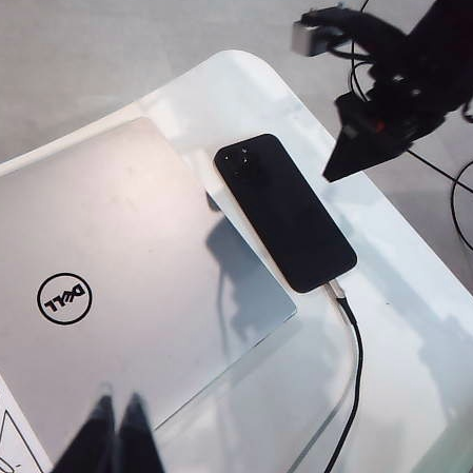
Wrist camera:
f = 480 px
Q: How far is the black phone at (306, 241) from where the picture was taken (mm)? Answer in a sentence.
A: The camera sees the black phone at (306, 241) at a depth of 456 mm.
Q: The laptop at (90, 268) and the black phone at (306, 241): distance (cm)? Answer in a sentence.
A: Between the laptop at (90, 268) and the black phone at (306, 241), the distance is 21.0 cm.
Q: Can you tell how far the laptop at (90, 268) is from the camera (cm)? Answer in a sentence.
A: Along the camera's viewing axis, the laptop at (90, 268) is 37.4 cm out.
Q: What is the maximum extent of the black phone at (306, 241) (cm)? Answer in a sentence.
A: Lengthwise, the black phone at (306, 241) comes in at around 16.0 cm.
